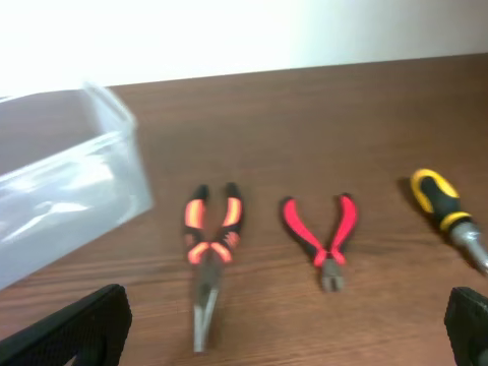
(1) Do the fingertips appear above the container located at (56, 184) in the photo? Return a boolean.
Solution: false
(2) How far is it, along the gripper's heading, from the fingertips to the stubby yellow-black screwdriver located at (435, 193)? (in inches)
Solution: approximately 8.0 inches
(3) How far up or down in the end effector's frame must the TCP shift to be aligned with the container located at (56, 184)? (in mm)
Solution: 33 millimetres down
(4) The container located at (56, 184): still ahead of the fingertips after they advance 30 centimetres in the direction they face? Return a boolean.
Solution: false
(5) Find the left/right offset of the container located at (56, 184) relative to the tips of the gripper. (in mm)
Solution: 175 millimetres to the left
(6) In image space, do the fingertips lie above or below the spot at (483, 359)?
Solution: above
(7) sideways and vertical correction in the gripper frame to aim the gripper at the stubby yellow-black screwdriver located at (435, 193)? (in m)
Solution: 0.137 metres to the right and 0.066 metres down
